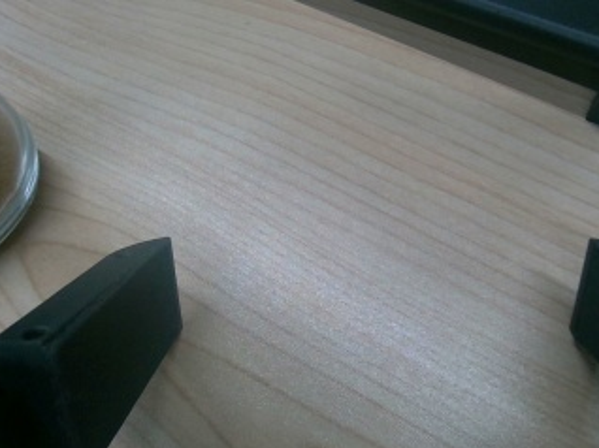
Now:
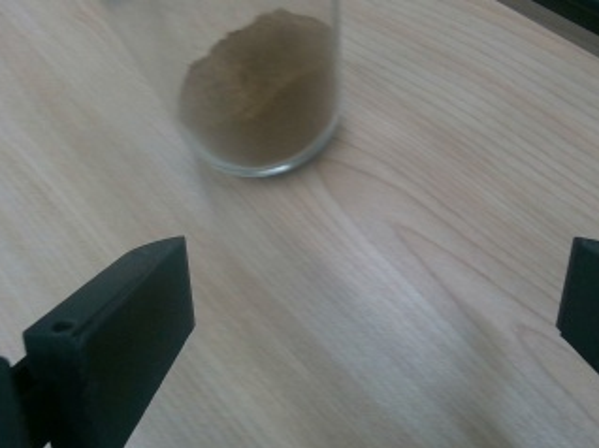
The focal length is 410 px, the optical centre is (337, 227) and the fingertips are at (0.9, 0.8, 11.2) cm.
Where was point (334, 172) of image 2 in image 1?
[45, 258]
